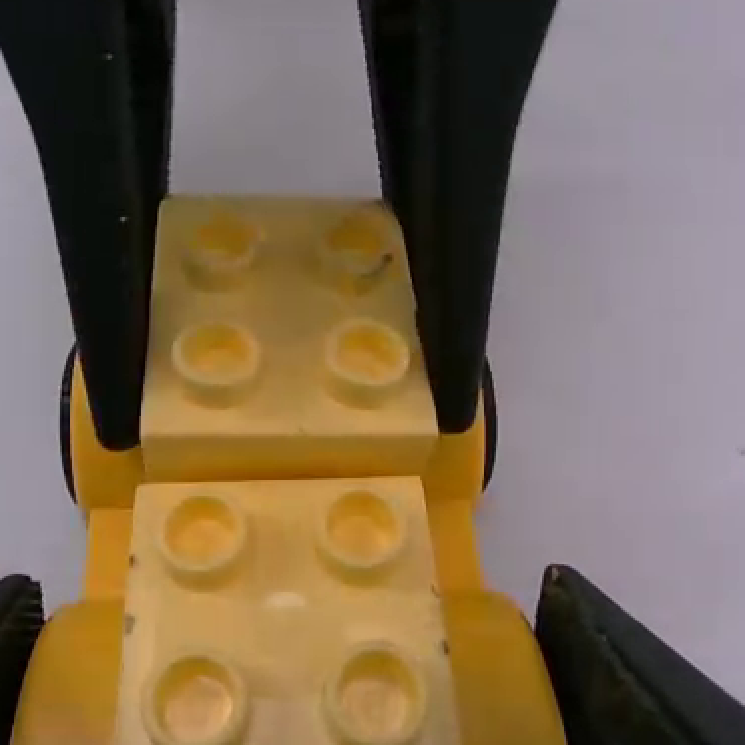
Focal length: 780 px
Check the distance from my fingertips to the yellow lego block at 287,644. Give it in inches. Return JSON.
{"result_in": 0.9}
